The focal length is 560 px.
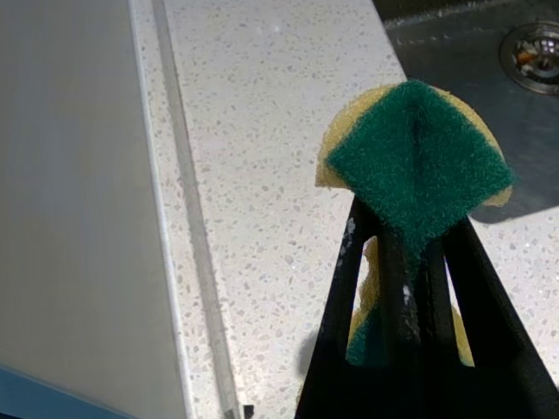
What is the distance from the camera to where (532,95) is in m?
0.640

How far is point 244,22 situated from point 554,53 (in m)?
0.438

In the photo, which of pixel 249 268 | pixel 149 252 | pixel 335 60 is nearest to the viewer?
pixel 149 252

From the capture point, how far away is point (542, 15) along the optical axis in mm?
694

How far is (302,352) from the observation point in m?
0.306

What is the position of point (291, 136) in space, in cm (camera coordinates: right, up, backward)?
(0.9, 4.9, -38.0)

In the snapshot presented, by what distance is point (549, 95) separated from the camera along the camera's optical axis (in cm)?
63.7

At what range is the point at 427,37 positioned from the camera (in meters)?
0.700

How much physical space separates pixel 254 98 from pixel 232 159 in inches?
2.03

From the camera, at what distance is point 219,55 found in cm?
42.0

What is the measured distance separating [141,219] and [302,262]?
100 mm

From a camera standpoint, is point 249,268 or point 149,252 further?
point 249,268

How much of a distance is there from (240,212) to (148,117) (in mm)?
78

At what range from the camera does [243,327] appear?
0.318m

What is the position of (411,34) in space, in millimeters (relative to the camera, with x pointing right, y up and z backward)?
(169, 223, -701)

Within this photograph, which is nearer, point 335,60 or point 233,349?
point 233,349

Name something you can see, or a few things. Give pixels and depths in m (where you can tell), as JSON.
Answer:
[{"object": "green-and-yellow scrubbing sponge", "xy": [417, 149]}, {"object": "pale speckled countertop", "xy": [269, 73], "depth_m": 0.409}]

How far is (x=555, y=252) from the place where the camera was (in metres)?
0.314
